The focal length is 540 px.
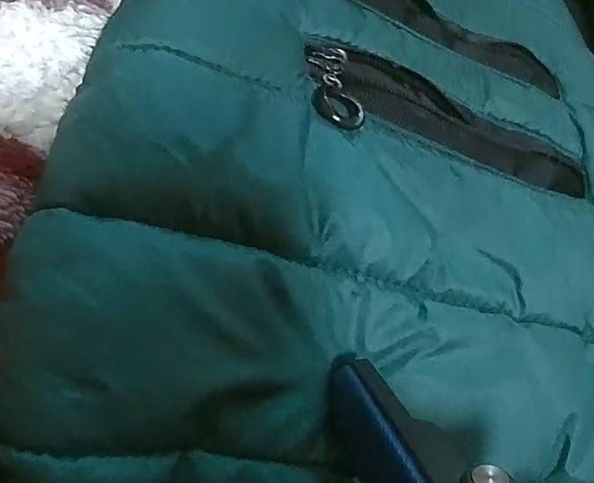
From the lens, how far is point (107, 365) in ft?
0.290

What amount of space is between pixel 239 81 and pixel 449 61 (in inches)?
3.13

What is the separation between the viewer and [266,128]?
0.384ft

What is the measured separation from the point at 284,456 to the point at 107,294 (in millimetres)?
46

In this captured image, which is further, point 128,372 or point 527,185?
point 527,185

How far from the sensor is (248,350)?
0.330 feet

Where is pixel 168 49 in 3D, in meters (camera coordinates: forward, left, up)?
(0.112, 0.027, 0.042)

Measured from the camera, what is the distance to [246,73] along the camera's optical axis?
0.394 feet

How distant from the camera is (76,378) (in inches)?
3.38

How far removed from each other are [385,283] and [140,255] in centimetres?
5.4

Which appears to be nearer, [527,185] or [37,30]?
[37,30]

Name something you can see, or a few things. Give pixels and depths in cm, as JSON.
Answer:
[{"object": "dark green quilted puffer jacket", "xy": [368, 217], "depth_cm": 12.3}]

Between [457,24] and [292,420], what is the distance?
14.3 cm

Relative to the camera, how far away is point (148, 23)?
0.113 metres

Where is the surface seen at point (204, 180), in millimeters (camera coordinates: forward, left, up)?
(106, 18, 12)

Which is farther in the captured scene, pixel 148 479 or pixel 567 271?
pixel 567 271

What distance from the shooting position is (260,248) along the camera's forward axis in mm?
107

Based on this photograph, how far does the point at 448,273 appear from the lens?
129 mm
